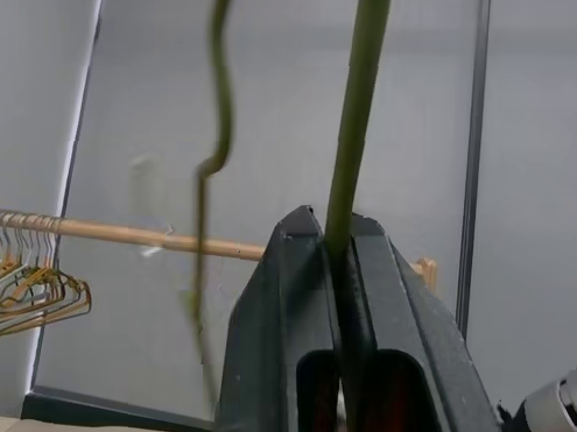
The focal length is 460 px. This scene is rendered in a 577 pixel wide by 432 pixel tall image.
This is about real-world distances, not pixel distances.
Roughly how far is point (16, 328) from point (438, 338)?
0.79 metres

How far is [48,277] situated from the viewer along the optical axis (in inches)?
30.98

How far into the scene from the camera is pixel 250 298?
0.07 metres

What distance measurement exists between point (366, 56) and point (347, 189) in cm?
2.3

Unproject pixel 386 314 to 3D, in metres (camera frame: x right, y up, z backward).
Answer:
(0.014, -0.014, -0.066)

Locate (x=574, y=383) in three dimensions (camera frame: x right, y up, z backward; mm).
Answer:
(206, -122, -338)

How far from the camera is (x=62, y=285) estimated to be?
2.684ft

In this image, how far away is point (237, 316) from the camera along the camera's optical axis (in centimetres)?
7.0

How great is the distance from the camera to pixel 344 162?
0.08m

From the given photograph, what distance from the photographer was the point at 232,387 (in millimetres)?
62

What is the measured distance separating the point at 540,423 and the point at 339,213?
356mm

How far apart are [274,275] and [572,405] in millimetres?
351

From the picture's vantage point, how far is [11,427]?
2.184 ft

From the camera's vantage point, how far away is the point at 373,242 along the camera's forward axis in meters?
0.08

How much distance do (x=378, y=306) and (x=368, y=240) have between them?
0.01 meters

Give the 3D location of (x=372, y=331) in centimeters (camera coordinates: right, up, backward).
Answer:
(1.2, -1.6, -6.4)

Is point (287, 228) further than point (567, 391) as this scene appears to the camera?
No

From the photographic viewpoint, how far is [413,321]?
0.07 m
